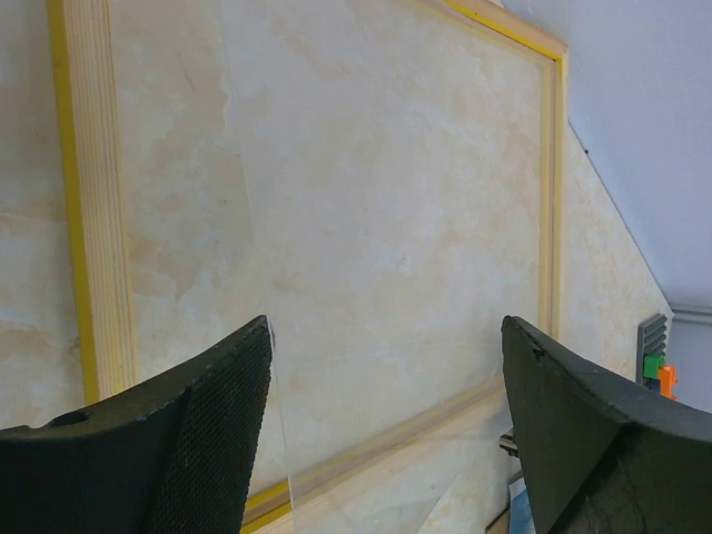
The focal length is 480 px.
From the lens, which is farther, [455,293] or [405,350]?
[455,293]

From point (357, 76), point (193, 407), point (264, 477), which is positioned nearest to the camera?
point (193, 407)

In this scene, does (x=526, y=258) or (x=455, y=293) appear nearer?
(x=455, y=293)

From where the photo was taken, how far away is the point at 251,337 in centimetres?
12.8

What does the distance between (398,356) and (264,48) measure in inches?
8.45

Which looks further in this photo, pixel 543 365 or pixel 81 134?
pixel 81 134

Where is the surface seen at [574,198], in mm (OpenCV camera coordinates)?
(252, -79, 536)

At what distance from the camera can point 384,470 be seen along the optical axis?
0.341 meters

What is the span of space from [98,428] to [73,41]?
18.7cm

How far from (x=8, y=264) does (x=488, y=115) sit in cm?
35.1

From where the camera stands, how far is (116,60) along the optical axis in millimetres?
208

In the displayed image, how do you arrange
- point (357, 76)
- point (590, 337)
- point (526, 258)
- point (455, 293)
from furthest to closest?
1. point (590, 337)
2. point (526, 258)
3. point (455, 293)
4. point (357, 76)

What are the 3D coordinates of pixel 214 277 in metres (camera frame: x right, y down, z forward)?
(-0.070, 0.005, 0.245)

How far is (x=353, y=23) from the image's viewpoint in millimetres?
295

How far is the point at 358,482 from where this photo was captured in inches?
12.75

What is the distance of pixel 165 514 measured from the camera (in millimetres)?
79

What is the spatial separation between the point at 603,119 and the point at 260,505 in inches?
20.57

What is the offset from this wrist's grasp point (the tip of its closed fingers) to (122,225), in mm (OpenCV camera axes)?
(-111, -37, 66)

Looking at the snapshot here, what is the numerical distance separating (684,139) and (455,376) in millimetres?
389

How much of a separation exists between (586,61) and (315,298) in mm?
385

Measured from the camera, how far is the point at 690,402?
86.7 cm

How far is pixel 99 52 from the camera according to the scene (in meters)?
0.204

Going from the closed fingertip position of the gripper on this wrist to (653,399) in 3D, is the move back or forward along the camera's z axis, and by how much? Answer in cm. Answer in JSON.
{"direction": "back", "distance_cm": 6.7}

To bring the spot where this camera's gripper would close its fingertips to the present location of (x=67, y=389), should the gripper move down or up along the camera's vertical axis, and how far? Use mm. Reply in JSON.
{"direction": "down", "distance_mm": 31}

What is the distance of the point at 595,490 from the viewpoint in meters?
0.080

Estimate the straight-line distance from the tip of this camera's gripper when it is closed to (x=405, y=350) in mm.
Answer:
205

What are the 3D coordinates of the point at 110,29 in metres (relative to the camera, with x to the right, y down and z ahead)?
(-0.102, -0.099, 0.206)
